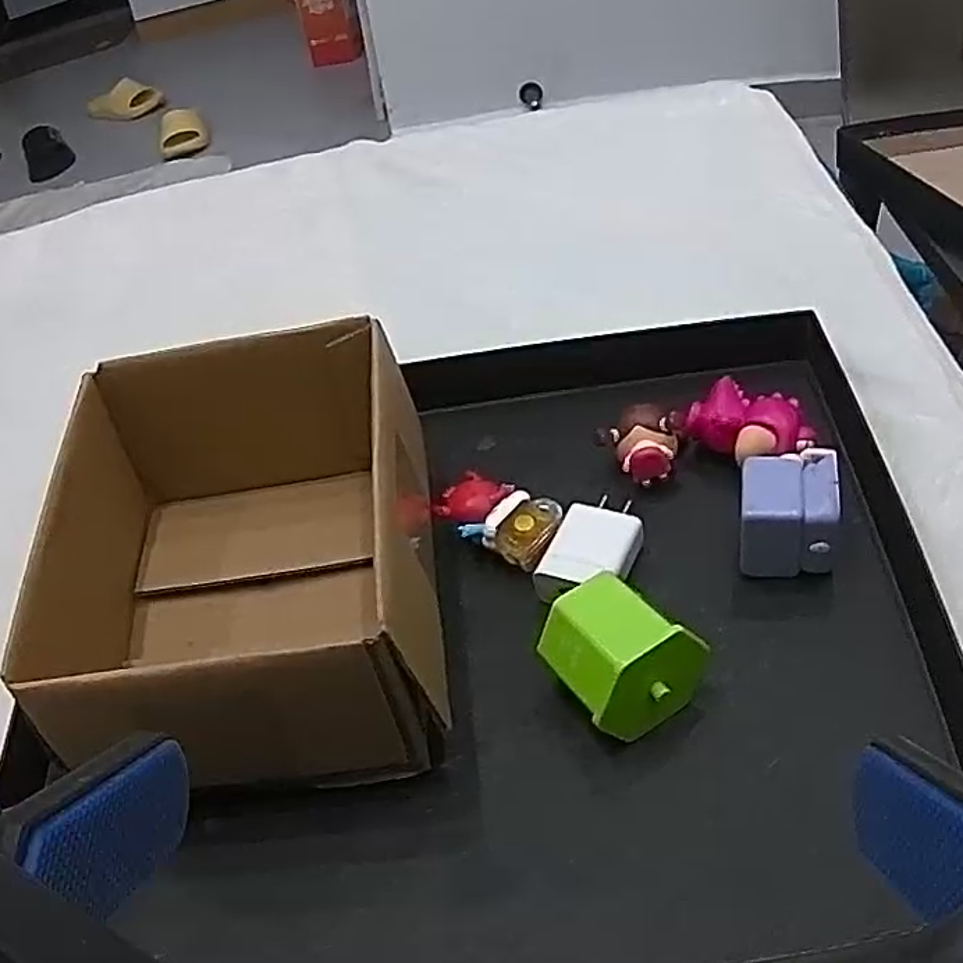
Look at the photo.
### To fix the centring error on the lilac cube at (x=788, y=515), should the camera be rotated left or right?
Right.

### Tracing a straight line with your finger from the red-and-yellow toy toward the lilac cube at (x=788, y=515), do you move left or right?
Right.

